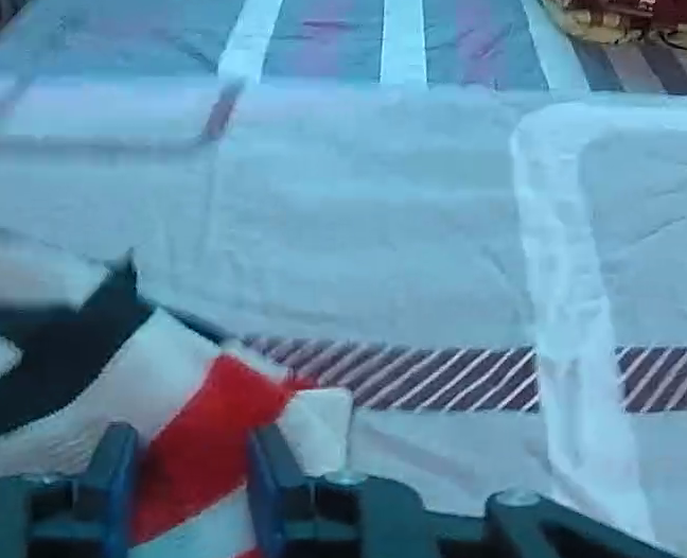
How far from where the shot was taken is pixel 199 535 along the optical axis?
13.2cm

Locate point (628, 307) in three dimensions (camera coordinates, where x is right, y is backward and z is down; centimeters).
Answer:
(8.8, -23.1, 0.9)

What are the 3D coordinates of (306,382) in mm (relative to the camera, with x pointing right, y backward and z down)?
(-9, -198, 26)

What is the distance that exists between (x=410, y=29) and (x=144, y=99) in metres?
0.805

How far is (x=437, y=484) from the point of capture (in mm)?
183

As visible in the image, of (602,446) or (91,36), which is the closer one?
(602,446)

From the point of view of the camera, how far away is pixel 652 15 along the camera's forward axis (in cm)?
105.4

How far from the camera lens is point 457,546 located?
89 mm

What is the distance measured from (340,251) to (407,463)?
0.082m

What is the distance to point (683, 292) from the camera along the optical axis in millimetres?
235

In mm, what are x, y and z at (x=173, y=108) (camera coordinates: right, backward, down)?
(-70, -318, -71)

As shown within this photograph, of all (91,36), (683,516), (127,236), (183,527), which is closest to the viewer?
(183,527)

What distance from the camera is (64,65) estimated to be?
3.090 ft

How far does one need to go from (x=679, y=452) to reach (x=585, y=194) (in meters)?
0.112

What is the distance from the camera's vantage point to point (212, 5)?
1.121m

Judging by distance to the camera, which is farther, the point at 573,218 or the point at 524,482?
the point at 573,218

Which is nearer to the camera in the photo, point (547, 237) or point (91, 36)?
point (547, 237)

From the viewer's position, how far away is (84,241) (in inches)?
9.68

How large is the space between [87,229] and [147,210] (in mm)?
22

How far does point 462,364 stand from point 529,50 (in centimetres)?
89.8

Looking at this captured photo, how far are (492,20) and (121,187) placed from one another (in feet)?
3.071

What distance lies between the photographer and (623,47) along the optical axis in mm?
1051

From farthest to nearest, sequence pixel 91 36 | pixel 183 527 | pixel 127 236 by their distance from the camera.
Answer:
1. pixel 91 36
2. pixel 127 236
3. pixel 183 527
